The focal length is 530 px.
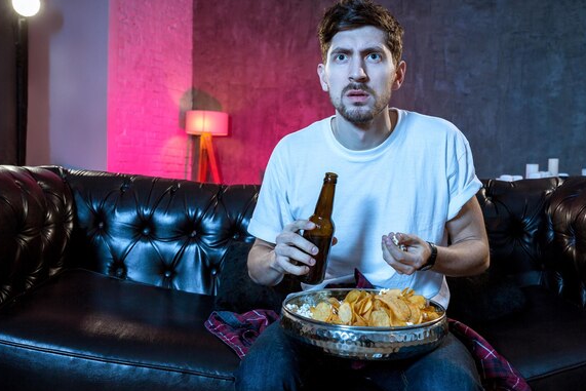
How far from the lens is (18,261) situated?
1.62 m

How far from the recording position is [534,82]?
176 inches

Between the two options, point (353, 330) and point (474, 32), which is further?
point (474, 32)

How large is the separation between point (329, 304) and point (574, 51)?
166 inches

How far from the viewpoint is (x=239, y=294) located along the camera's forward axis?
1.67 meters

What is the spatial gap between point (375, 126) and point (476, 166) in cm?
357

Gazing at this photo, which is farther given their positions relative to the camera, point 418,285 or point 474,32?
point 474,32

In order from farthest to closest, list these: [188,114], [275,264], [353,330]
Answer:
[188,114] → [275,264] → [353,330]

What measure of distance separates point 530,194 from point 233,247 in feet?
3.72

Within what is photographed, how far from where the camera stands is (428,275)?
4.43ft

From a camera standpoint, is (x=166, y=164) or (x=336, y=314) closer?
(x=336, y=314)

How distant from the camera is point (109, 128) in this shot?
171 inches

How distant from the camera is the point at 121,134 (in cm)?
452

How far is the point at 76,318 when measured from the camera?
4.74 ft

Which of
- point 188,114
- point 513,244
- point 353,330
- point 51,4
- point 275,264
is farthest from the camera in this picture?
point 188,114

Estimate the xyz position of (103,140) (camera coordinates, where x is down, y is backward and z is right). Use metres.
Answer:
(-0.45, -4.30, -1.53)

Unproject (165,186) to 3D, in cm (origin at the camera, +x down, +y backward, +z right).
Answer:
(-4, -210, -50)

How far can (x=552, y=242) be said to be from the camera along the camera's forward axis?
6.17 ft

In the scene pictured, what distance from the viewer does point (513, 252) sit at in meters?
1.96

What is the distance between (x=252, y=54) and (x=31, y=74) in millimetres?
2100

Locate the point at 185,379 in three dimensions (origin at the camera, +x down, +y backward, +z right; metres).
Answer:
(0.44, -1.26, -0.26)

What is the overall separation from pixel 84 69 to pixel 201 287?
2945 mm

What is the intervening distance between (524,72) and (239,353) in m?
4.08
